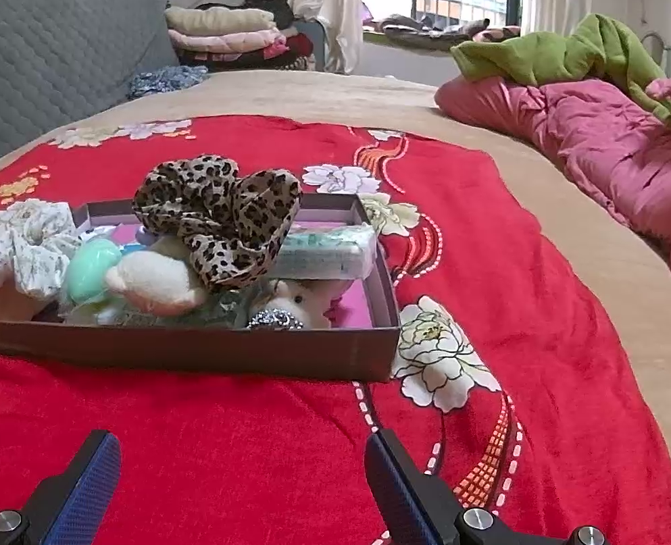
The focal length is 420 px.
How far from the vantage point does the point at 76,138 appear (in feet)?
2.20

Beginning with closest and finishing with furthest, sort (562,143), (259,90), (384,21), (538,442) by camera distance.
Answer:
(538,442)
(562,143)
(259,90)
(384,21)

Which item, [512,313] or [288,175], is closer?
[288,175]

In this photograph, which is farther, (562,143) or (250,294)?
(562,143)

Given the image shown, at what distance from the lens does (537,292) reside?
362 mm

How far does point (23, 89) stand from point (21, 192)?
533 mm

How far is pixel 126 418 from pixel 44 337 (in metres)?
0.08

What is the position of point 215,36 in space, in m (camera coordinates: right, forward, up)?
(-0.495, 1.695, 1.135)

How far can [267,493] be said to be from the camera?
0.603ft

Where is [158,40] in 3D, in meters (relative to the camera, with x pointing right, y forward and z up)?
(-0.699, 1.504, 1.044)

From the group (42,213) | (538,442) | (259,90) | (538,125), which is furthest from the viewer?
(259,90)

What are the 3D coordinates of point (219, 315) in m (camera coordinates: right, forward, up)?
(-0.066, 0.232, -0.024)

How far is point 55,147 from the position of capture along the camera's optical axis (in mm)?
631

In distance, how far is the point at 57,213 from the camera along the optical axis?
0.27 metres

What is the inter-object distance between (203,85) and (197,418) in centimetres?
140.2

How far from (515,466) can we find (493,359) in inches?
4.45

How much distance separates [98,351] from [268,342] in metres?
0.11

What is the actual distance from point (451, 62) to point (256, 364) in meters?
3.02

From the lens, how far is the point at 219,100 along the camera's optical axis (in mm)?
1067

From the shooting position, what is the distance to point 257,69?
1.78 m

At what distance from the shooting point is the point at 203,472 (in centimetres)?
18.9

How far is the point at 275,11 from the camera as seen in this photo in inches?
89.23
